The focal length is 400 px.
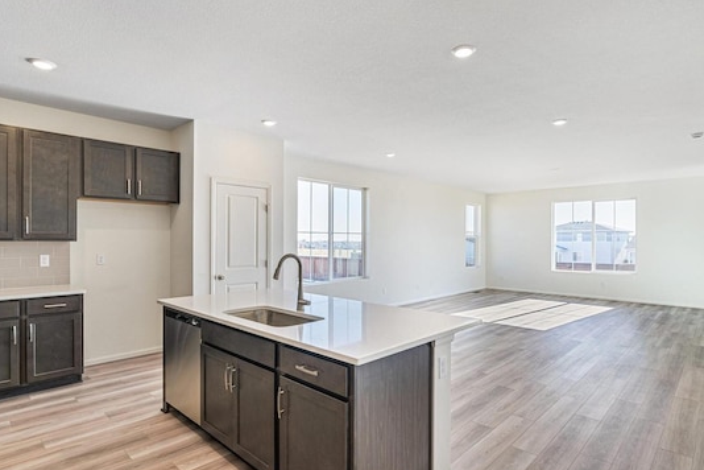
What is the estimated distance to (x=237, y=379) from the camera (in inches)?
91.6

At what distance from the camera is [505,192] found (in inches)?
411

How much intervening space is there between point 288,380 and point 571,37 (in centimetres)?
258

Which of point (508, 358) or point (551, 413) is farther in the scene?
point (508, 358)

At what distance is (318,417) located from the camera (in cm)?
184

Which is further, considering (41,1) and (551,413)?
(551,413)

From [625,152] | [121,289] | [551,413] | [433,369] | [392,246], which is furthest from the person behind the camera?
[392,246]

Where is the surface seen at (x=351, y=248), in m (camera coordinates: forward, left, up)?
(7.16, 0.02, -0.25)

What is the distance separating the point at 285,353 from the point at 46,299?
2.76m

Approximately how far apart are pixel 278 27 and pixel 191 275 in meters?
2.86

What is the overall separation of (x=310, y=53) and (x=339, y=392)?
2.15 meters

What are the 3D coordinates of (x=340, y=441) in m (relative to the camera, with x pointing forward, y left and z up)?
(1.72, 0.05, -0.89)

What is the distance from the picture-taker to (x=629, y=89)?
331 cm

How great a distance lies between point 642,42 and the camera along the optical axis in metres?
2.54

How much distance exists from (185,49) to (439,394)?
8.70ft

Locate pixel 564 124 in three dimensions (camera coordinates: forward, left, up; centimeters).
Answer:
(436, -228, 118)

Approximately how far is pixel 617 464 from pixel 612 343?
3.29 meters

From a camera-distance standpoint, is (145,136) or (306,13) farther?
(145,136)

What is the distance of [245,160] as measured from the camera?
4.75 metres

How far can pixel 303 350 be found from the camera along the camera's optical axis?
190 cm

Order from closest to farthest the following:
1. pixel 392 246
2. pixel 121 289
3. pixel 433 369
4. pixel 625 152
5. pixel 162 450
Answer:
1. pixel 433 369
2. pixel 162 450
3. pixel 121 289
4. pixel 625 152
5. pixel 392 246

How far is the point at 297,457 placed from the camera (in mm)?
1966

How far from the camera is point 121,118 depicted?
418cm
